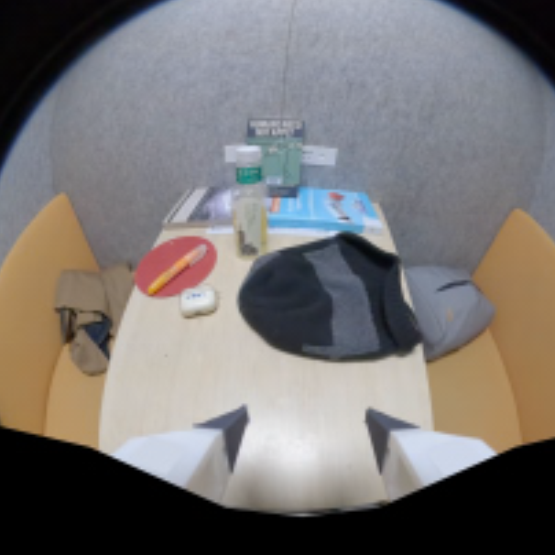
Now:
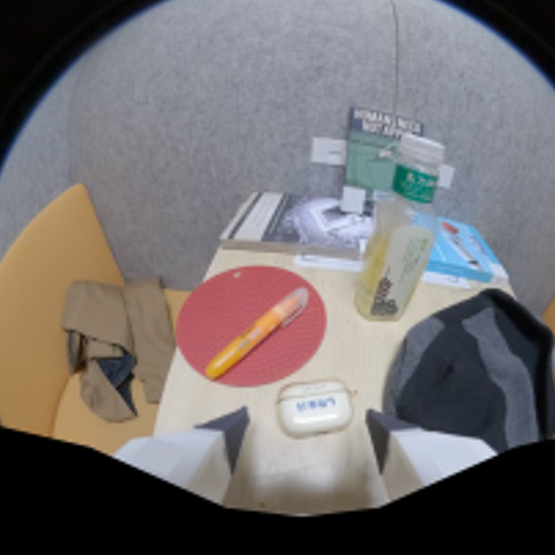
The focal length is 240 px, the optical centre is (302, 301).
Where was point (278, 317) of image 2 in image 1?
[187, 260]
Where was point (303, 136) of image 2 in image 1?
[218, 145]
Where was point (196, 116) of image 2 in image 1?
[147, 139]
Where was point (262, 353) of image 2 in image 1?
[178, 280]
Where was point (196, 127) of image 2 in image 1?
[147, 147]
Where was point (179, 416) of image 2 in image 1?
[133, 316]
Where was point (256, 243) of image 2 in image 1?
[184, 223]
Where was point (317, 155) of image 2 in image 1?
[228, 157]
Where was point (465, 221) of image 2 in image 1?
[356, 189]
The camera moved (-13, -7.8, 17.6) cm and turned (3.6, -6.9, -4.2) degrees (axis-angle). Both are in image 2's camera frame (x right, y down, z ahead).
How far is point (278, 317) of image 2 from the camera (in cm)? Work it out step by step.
In image 1: (187, 260)
Lens distortion: too large to triangulate
Depth by eye ≈ 24.5 cm
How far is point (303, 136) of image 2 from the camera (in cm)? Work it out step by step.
In image 1: (218, 145)
Lens distortion: too large to triangulate
Depth by eye ≈ 37.5 cm
